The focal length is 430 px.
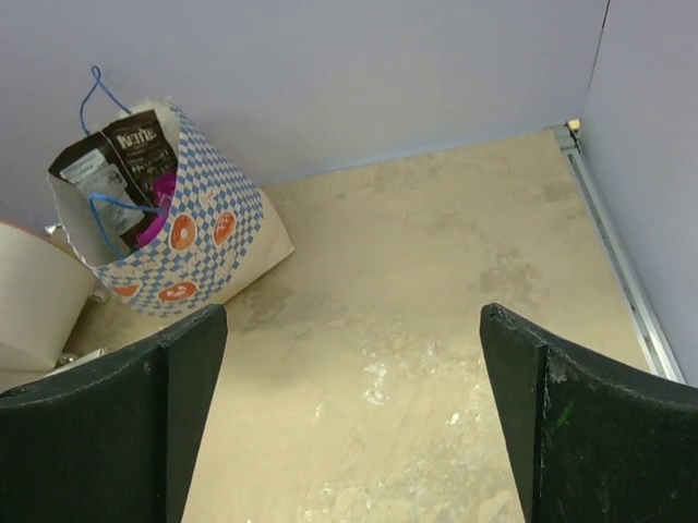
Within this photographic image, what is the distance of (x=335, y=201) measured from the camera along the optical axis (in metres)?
0.813

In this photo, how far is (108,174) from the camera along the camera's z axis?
0.653 m

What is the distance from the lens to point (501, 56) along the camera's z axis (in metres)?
0.684

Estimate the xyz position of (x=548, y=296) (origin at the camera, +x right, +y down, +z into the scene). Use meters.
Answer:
(0.275, 0.042, 0.611)

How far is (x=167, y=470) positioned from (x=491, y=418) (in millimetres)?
513

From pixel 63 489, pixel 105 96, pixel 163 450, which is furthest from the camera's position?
pixel 105 96

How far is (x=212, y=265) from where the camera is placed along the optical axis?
603mm

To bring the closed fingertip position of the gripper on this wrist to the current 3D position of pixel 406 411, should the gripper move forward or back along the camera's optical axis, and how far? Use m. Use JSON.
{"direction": "forward", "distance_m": 0.425}

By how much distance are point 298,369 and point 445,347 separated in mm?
221

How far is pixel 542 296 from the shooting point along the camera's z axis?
2.010 ft

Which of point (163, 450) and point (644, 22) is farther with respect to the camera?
point (644, 22)

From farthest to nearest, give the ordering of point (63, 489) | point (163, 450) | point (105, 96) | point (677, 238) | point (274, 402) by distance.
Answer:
point (105, 96) > point (274, 402) > point (677, 238) > point (163, 450) > point (63, 489)

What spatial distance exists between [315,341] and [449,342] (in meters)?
0.204

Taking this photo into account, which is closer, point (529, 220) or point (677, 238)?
point (677, 238)

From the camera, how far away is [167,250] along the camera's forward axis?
515 millimetres

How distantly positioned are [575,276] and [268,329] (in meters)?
0.475

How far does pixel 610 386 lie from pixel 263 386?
61.9cm

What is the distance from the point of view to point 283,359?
662mm

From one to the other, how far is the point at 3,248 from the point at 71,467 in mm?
737

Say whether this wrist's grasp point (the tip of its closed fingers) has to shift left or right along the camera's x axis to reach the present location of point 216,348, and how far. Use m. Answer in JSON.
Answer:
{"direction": "left", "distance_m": 0.044}

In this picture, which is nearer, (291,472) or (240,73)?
(291,472)

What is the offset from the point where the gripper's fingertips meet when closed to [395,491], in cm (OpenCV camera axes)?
(5.0, 26.3, 37.7)

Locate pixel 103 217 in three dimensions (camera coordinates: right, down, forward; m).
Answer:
(-0.405, -0.080, 0.679)

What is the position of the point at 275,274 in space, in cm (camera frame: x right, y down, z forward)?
(-14.2, 1.2, 75.4)

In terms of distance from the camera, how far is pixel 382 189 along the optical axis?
79.9 centimetres

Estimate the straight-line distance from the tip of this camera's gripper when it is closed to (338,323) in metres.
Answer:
0.527

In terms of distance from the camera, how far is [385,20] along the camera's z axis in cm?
63.5
